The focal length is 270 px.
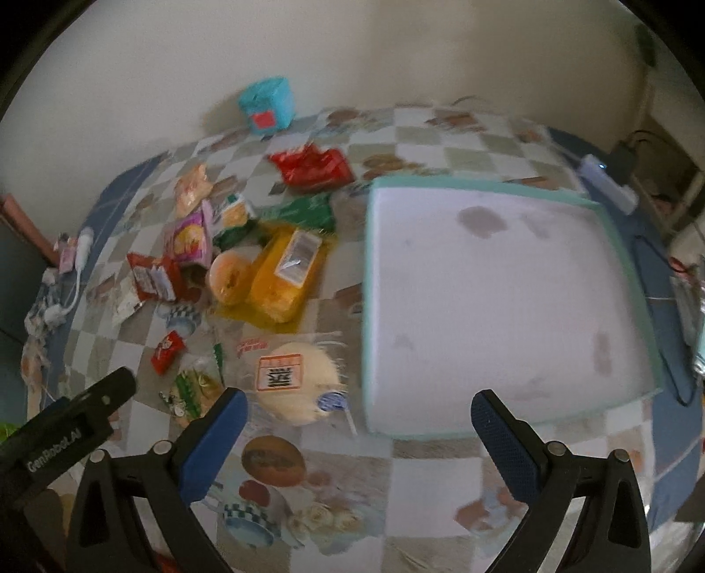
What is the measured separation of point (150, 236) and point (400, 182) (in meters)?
0.358

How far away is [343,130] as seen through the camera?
357mm

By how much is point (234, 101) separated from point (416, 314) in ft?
1.751

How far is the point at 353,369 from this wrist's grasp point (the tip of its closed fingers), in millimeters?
74

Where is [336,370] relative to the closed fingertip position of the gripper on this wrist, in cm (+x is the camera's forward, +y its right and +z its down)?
(3.9, -1.4, 0.1)

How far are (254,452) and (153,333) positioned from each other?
177mm

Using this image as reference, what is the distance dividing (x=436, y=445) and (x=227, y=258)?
0.227 metres

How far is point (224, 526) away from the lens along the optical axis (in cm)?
14.9

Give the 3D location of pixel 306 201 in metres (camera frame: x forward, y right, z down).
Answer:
(0.253, -0.050, -0.110)

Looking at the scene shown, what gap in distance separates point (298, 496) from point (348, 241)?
0.742 ft

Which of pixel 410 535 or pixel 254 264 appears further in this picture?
pixel 254 264

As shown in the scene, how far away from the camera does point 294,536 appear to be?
146mm

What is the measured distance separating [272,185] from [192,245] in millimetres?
142

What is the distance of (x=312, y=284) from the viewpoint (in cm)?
23.8

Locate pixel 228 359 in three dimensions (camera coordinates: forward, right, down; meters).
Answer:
(0.213, -0.111, 0.042)

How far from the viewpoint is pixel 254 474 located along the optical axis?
172 millimetres

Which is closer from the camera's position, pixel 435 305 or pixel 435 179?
pixel 435 305

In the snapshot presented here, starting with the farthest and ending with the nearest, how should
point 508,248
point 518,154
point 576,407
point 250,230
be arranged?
point 518,154 > point 250,230 > point 508,248 > point 576,407

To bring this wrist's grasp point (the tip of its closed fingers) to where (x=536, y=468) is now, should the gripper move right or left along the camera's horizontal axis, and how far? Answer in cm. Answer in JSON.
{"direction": "right", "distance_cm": 4.9}

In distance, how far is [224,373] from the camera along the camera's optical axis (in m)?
0.207

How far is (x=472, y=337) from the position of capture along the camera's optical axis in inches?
7.88

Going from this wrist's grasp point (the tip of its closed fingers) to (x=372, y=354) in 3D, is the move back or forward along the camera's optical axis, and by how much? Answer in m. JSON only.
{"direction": "forward", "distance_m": 0.073}

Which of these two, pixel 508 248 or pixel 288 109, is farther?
pixel 288 109

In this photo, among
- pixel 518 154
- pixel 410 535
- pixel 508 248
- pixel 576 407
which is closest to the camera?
pixel 410 535

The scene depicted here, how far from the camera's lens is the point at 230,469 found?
0.174 meters

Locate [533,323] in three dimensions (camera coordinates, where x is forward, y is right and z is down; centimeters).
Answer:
(19.8, 15.2, 1.1)

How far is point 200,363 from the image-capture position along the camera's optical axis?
0.709 ft
